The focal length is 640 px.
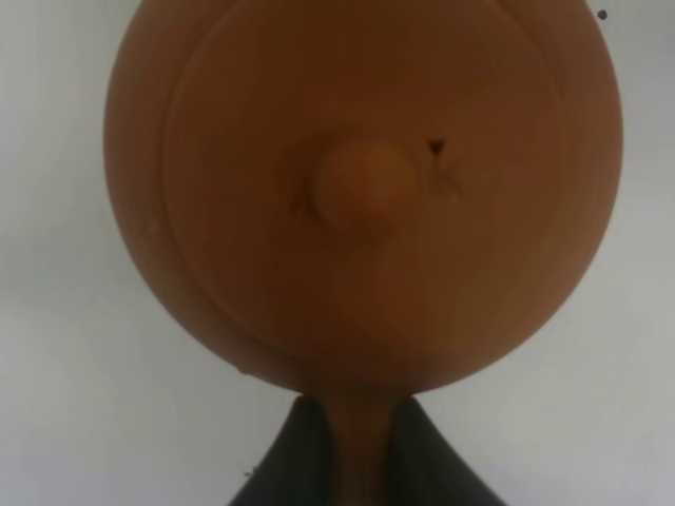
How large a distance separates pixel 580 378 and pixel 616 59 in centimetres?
9.7

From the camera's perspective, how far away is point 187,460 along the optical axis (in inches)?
8.96

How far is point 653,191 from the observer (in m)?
0.188

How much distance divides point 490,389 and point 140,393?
12.0 centimetres

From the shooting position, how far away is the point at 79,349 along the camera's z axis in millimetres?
224

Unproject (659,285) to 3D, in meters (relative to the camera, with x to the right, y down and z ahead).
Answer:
(0.097, 0.011, 0.194)

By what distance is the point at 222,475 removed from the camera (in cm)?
22.4

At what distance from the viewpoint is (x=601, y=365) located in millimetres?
203

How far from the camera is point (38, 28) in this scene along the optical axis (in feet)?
0.662

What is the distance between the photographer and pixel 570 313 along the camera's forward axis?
201mm

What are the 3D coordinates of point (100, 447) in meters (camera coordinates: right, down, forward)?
(-0.084, 0.071, 0.230)

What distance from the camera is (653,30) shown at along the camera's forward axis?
17.9 centimetres

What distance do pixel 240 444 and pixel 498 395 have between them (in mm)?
89

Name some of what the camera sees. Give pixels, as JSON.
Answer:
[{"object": "brown teapot", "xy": [359, 190]}]

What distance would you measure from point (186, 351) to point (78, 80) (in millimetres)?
94
